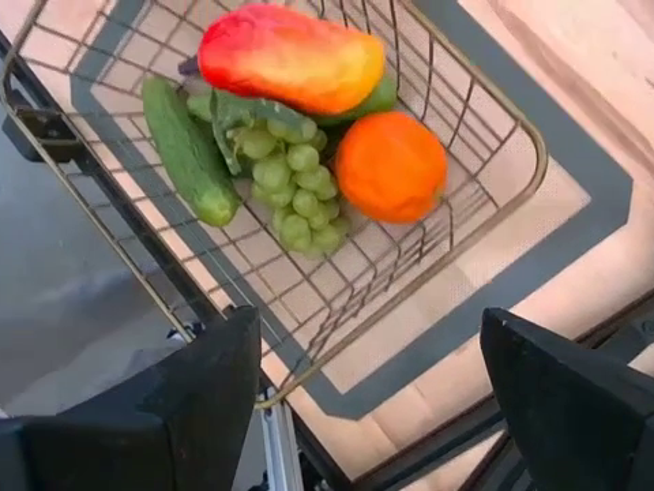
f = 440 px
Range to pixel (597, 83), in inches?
11.2in.
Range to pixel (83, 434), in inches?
1.7in.
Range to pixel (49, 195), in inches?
62.0in.
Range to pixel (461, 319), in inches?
13.1in.
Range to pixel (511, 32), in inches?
11.7in.
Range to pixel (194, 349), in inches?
3.2in.
